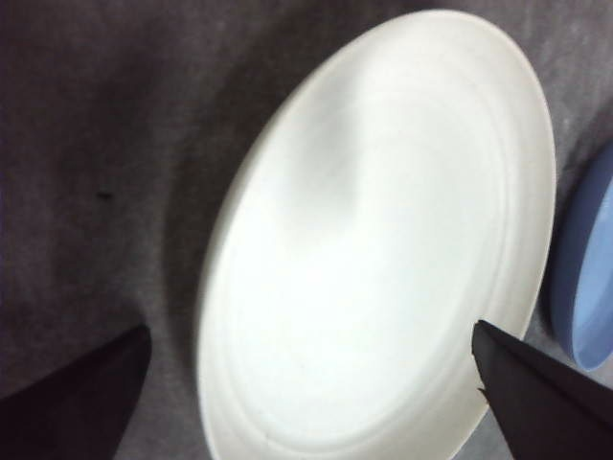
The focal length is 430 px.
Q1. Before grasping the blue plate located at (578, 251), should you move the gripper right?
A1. Yes.

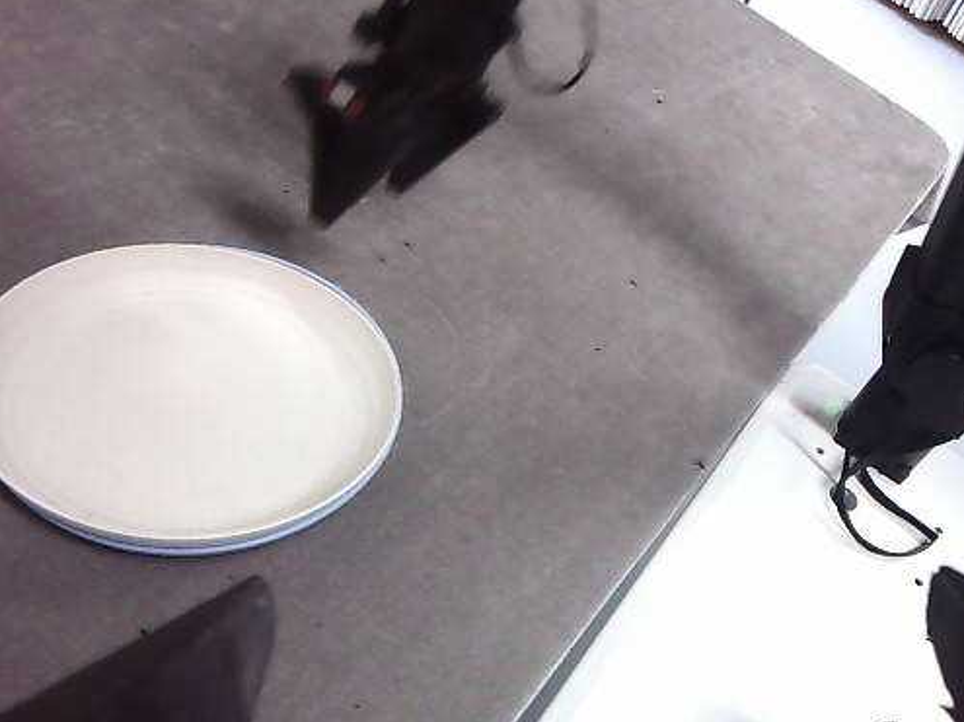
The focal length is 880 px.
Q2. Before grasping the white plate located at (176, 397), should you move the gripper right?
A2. No.

